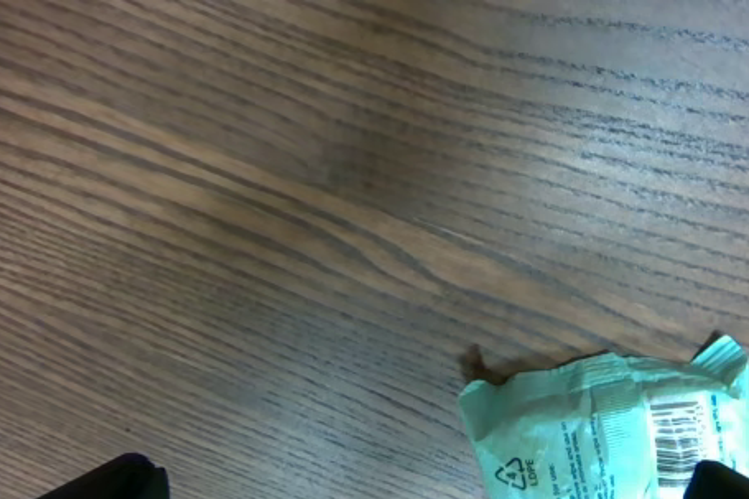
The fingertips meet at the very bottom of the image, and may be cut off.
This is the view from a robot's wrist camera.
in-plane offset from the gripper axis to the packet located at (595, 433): 0.05 metres to the right and 0.03 metres down
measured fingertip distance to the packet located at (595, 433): 0.08 metres
